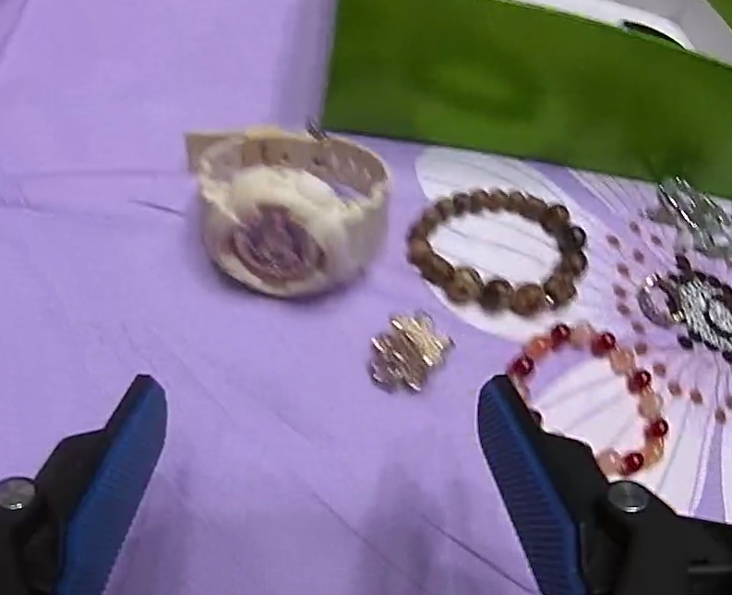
Say whether the counter at pixel (25, 297) is located less than 74 millimeters from the camera that shot this.
Nope.
Next: the white watch at pixel (288, 228) or the green box at pixel (551, 94), which is closer to the camera?
white watch
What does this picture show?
It shows a gripper above a purple cloth with a watch, bracelets and small ornaments laid out near a green box.
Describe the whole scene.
A cream-coloured watch, two beaded bracelets and a few shiny metallic ornaments lie on a purple cloth with a pale printed pattern on the right. A green box sits behind them. Two black and blue gripper fingers reach in from the bottom of the view.
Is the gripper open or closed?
It is open.
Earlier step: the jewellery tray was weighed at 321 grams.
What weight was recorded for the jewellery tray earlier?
The jewellery tray weighed 321 grams.
How much more remote from the camera is the point at (653, 260) than the small gold brooch at pixel (410, 351) (mm)? Just the number.
56
